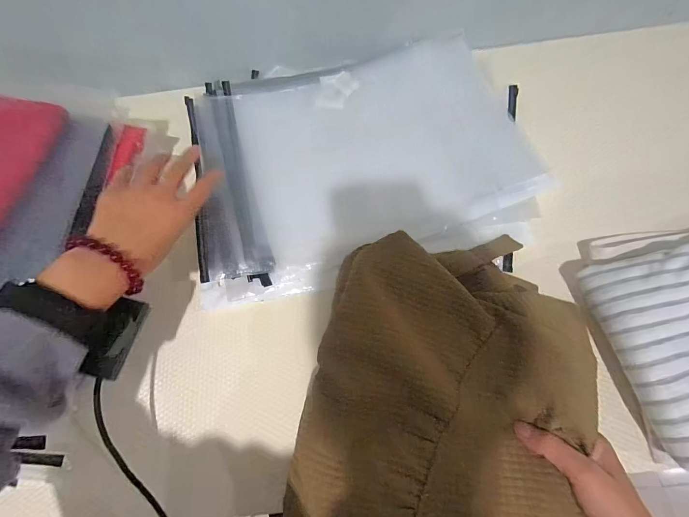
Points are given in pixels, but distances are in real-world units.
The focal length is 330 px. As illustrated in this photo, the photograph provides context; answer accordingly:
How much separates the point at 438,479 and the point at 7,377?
12.48 inches

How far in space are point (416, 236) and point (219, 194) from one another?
0.261 meters

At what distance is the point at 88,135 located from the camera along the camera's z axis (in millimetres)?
367

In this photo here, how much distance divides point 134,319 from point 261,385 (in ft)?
0.493

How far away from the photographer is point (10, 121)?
0.357m

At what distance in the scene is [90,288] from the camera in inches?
10.14

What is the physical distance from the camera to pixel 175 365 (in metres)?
0.382

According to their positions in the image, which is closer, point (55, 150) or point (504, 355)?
point (504, 355)

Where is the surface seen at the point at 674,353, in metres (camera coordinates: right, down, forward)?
(0.310, 0.090, 0.307)

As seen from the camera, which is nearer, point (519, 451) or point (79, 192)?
point (519, 451)

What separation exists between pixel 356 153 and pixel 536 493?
416mm

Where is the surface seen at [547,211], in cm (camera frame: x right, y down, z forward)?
(26.3, -6.1, 42.3)

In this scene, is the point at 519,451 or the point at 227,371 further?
the point at 227,371

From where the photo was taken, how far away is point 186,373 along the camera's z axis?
37.8 cm

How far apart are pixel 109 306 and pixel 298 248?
8.01 inches

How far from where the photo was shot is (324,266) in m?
0.405

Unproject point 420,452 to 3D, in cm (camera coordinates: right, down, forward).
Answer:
(6.5, 16.4, 27.6)

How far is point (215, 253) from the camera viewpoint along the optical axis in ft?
1.286

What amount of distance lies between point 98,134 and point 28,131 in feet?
0.222

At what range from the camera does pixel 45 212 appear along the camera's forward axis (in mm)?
335

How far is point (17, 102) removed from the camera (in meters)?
0.363
